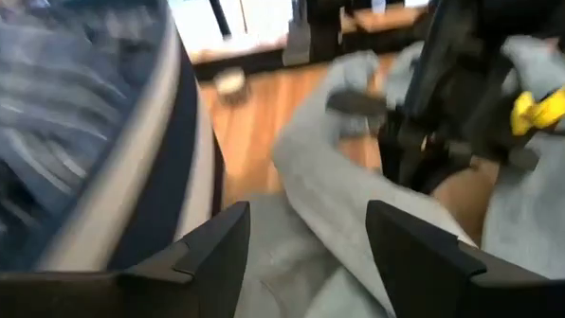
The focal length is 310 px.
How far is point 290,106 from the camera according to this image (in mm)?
588

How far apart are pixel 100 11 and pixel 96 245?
18.9 centimetres

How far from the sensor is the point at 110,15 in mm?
236

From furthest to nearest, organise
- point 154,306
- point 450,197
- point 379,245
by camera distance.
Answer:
point 450,197
point 379,245
point 154,306

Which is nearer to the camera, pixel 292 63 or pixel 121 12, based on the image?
pixel 121 12

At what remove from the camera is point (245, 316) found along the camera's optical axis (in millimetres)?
324

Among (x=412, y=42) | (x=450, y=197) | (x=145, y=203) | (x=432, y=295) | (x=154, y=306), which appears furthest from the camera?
(x=412, y=42)

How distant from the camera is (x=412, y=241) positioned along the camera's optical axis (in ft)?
0.25

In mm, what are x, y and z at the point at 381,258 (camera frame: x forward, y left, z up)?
(94, -30, -31)

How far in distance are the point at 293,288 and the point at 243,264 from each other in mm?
267

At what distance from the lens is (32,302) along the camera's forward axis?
0.04 metres

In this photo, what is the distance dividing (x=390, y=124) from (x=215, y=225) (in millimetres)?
200

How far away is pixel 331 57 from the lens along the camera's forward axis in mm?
603

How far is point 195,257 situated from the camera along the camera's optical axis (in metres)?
0.07

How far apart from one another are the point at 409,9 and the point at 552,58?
1.821 feet

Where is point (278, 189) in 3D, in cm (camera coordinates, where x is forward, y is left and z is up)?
(44.1, 0.6, -4.5)

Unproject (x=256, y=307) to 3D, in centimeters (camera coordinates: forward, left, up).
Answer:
(32.7, 2.8, -16.1)

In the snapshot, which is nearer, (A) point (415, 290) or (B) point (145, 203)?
(A) point (415, 290)

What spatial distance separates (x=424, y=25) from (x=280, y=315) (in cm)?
63.4

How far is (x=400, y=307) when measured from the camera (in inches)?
3.25

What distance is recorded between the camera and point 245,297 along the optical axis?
338mm

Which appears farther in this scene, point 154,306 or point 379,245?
point 379,245
